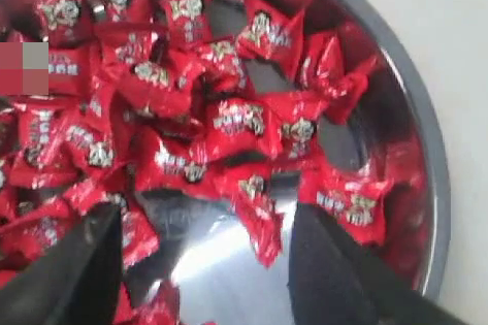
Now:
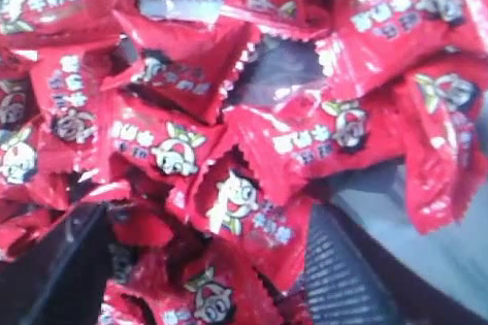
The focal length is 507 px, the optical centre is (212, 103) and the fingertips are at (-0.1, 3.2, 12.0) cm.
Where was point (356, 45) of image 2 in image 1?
[211, 135]
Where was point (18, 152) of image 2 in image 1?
out of view
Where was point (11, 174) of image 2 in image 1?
out of view
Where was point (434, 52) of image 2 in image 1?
[248, 149]
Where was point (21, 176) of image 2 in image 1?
out of view
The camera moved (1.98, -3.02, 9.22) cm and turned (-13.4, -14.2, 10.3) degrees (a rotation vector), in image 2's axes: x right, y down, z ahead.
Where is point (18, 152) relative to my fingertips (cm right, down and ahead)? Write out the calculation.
Match in image 1: out of view, so can't triangulate
Estimated depth ≈ 14.1 cm
Right of the camera = (x - centre x) × depth / focal length = (18 - 212) × 14.1 / 507 = -5.4 cm
Down from the camera = (y - centre y) × depth / focal length = (152 - 103) × 14.1 / 507 = 1.4 cm
Offset = (right, down, depth) - fingertips = (-5.4, 1.4, 14.1) - (-0.1, 3.2, 12.0) = (-5.3, -1.8, 2.1) cm
Would closing now pinch that exact spot? no
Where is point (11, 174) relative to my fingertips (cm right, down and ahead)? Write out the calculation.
Match in image 1: out of view, so can't triangulate
Estimated depth ≈ 14.2 cm
Right of the camera = (x - centre x) × depth / focal length = (11 - 212) × 14.2 / 507 = -5.6 cm
Down from the camera = (y - centre y) × depth / focal length = (174 - 103) × 14.2 / 507 = 2.0 cm
Offset = (right, down, depth) - fingertips = (-5.6, 2.0, 14.2) - (-0.1, 3.2, 12.0) = (-5.5, -1.2, 2.2) cm
Would closing now pinch that exact spot? no
